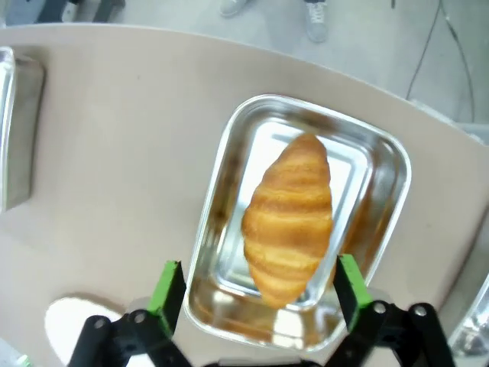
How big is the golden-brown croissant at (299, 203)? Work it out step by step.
Physical size ≈ 12.1 cm
Edge pixels: (257, 288), (326, 150)
Size in the image = √((326 − 257)² + (288 − 150)²) = 154 px
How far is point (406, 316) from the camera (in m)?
0.086
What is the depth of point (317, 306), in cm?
24.0
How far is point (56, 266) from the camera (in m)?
0.278
